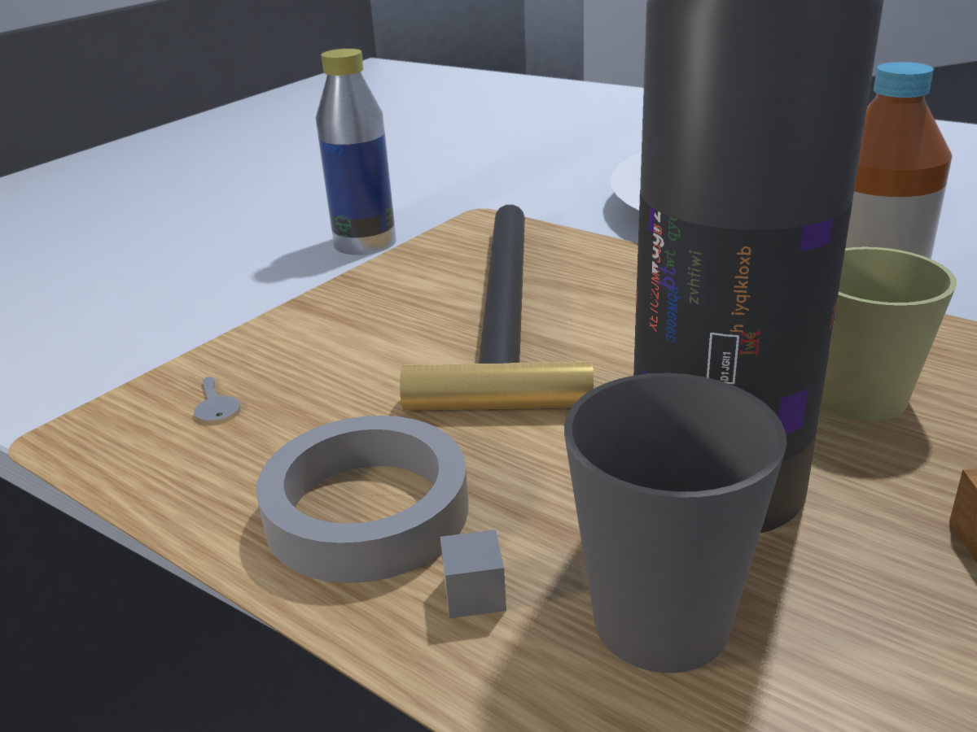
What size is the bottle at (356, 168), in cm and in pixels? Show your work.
Physical size ≈ 15.7 cm
Opposite edges: (340, 49), (368, 253)
Size in pixels = √((368 - 340)² + (253 - 49)²) = 206 px
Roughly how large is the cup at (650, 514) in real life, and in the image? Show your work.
Physical size ≈ 11.7 cm
Opposite edges: (610, 650), (693, 375)
Size in pixels = √((693 - 610)² + (650 - 375)²) = 287 px
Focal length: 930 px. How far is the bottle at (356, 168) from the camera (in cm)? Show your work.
Depth = focal length × physical size / size in pixels = 930 × 15.7 / 206 = 70.9 cm
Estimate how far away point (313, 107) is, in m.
1.161
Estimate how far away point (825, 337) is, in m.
0.404
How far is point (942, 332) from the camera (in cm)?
59.8
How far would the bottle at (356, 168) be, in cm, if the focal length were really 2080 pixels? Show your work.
Depth = focal length × physical size / size in pixels = 2080 × 15.7 / 206 = 158.5 cm
